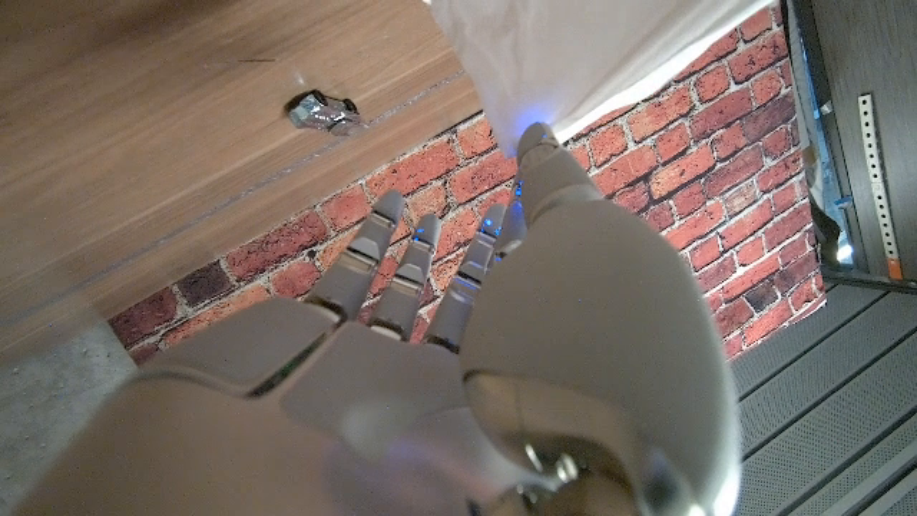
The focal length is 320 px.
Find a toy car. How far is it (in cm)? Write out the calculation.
Position in the image: (323, 111)
Edge pixels: (321, 129), (328, 96)
Size in the image = sqrt((328 - 321)^2 + (129 - 96)^2) = 34 px
Actual size: about 2.6 cm
Distance = focal length * actual size / size in the image = 320 * 2.6 / 34 = 24.5 cm
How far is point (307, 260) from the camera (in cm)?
62.9
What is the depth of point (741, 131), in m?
0.78
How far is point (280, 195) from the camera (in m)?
0.43
